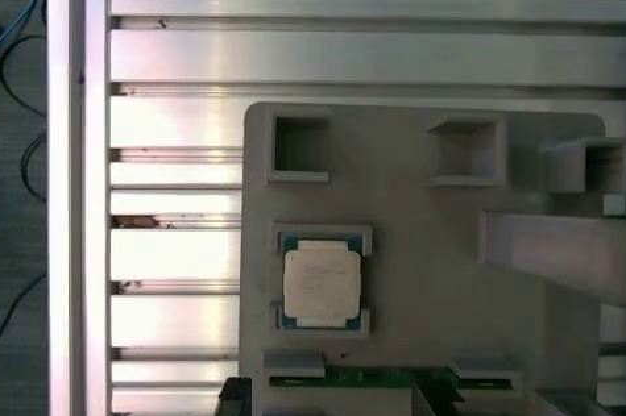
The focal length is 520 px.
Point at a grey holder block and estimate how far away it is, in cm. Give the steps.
Pixel: (614, 258)
Opposite edges: (584, 291), (588, 218)
Apparent span = sqrt((588 - 584)**2 + (291 - 218)**2) = 73 px
Physical span ~ 2.7 cm
Depth = focal length * physical span / apparent span = 520 * 2.7 / 73 = 19.2 cm
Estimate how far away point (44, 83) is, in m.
1.113
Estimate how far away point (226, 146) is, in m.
0.313
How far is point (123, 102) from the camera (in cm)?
31.0
